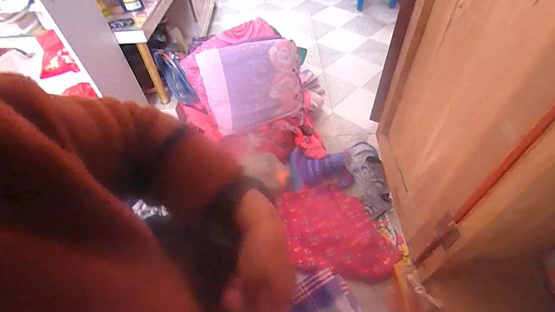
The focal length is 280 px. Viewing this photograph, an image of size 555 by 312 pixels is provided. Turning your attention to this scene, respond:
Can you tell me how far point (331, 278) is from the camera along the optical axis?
73.9 cm

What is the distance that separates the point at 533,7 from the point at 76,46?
0.982 metres

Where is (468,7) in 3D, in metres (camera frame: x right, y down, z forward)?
(0.297, -0.231, 0.436)

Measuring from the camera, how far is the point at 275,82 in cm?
99.8

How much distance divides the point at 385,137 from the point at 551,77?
0.509 metres

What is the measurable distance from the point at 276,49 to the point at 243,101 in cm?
21.7

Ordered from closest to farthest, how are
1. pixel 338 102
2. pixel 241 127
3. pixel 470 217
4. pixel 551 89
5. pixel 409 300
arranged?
pixel 551 89 → pixel 470 217 → pixel 409 300 → pixel 241 127 → pixel 338 102

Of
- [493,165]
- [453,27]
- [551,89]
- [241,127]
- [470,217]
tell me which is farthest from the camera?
[241,127]

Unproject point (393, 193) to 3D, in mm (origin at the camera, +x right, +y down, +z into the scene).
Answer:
(297, 96, 717)

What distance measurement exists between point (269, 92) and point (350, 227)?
0.535m

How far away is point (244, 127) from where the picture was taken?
3.359 ft

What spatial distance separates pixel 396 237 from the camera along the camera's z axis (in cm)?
83.7

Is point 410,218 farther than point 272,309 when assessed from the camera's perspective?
Yes

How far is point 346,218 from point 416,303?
0.305 m

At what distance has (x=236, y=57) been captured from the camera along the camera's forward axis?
0.969m

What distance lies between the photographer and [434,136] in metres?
0.544

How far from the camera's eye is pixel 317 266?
2.558ft

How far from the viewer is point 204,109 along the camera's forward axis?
1106 mm

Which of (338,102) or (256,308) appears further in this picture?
(338,102)

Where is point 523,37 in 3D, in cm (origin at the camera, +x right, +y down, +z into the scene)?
(29.1, -14.0, 33.2)

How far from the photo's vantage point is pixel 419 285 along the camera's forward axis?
0.566 m

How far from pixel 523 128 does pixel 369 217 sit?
24.04 inches
